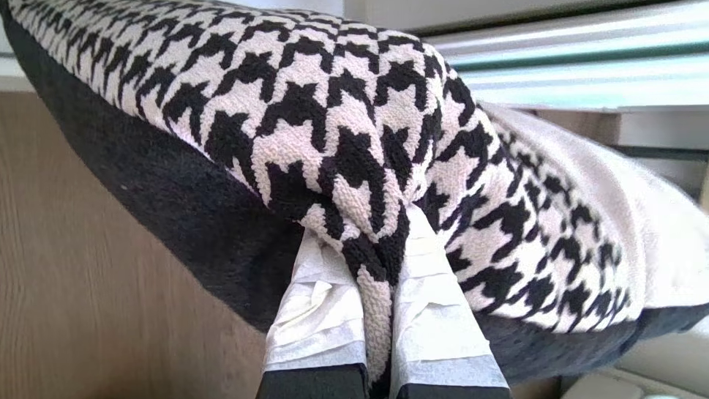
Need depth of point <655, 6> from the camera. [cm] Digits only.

51.9

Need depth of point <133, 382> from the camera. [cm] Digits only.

66.2

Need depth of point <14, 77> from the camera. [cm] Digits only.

47.8

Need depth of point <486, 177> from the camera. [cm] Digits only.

15.2

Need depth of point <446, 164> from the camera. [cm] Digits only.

14.7

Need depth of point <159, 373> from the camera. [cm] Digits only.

69.5

